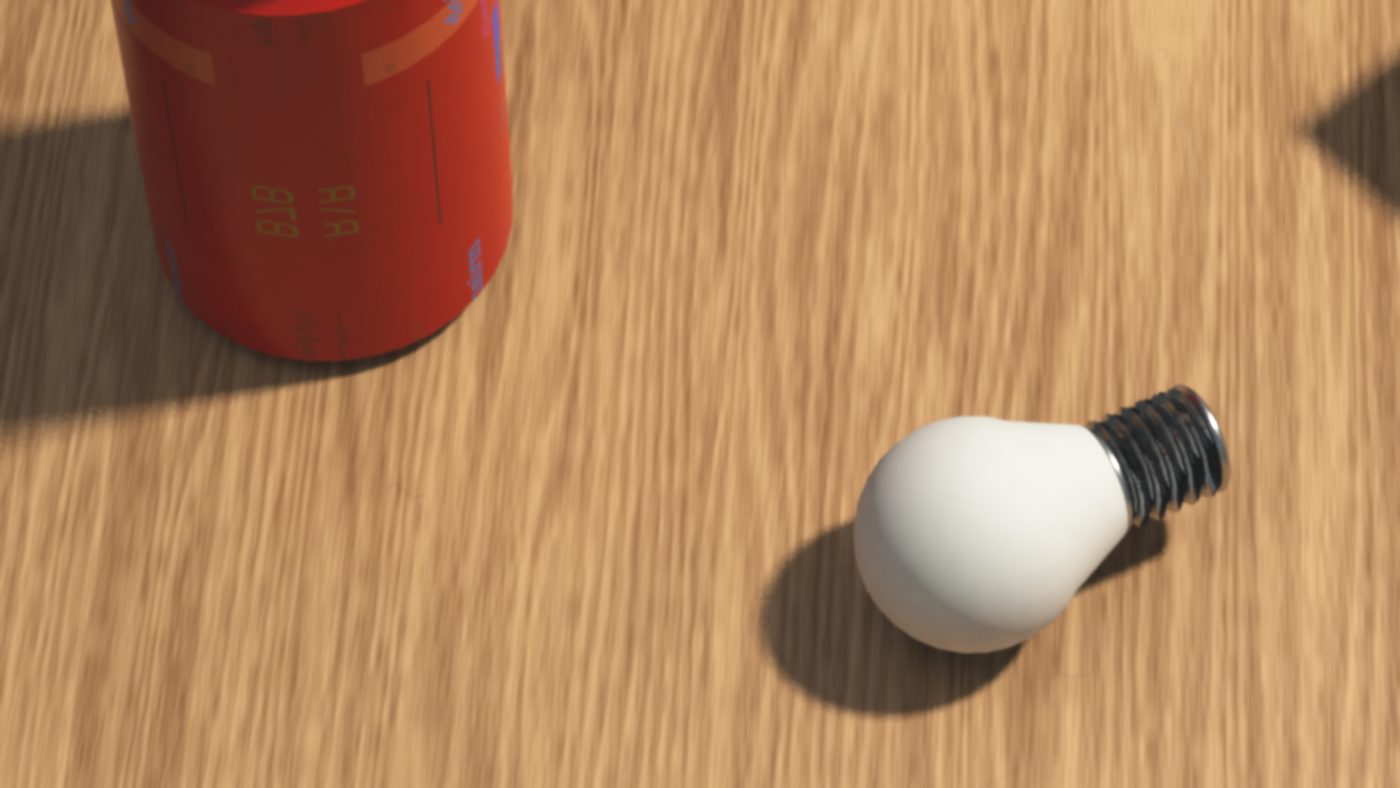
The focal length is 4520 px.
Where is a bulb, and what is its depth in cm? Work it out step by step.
Pixel: (1022, 513)
Edge pixels: (878, 606), (1154, 394)
Size in pixels = √((1154 - 878)² + (606 - 394)²) = 348 px
Actual size ≈ 7.7 cm
Depth = focal length · actual size / size in pixels = 4520 · 7.7 / 348 = 100.0 cm
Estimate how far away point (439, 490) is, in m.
1.003
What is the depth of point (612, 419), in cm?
101.3
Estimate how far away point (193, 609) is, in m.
0.987
